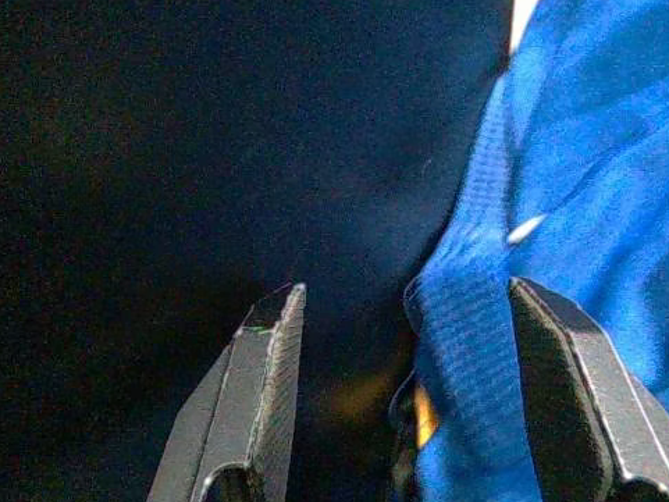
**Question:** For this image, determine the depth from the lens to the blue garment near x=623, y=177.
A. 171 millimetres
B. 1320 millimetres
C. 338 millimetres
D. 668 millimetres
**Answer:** A

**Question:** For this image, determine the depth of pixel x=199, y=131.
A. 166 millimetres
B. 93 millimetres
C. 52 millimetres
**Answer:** B

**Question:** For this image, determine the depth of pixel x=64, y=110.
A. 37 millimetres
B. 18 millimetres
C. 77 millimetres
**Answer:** C

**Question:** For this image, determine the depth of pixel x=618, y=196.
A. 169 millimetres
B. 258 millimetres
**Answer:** A

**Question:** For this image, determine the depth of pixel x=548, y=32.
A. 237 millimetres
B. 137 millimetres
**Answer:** A

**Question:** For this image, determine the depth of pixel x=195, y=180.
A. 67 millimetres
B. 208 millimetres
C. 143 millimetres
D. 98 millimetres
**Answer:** D

